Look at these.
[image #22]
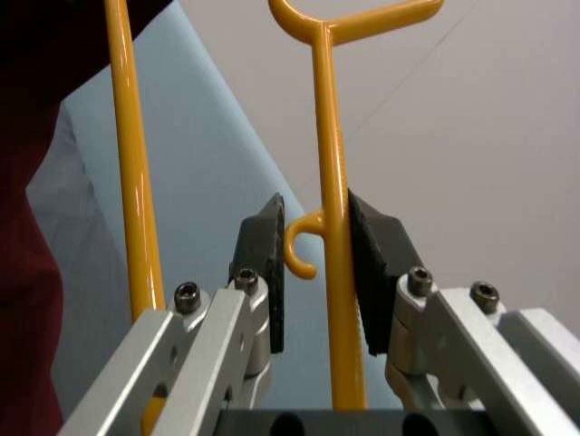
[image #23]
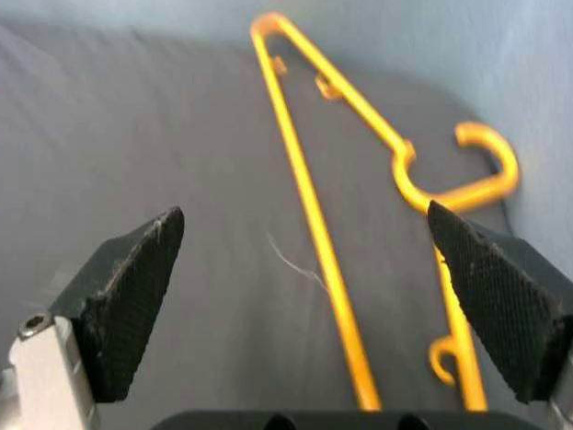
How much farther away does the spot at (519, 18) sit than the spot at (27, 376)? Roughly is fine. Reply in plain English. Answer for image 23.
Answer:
0.21 m more distance.
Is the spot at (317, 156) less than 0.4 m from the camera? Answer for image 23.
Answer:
Yes
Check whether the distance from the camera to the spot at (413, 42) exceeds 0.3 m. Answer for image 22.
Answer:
Yes
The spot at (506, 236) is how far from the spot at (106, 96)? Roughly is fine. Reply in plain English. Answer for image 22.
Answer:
About 0.99 m, straight-line.
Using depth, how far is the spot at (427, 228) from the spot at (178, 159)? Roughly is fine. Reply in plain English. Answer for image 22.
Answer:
Roughly 0.60 m in a straight line.
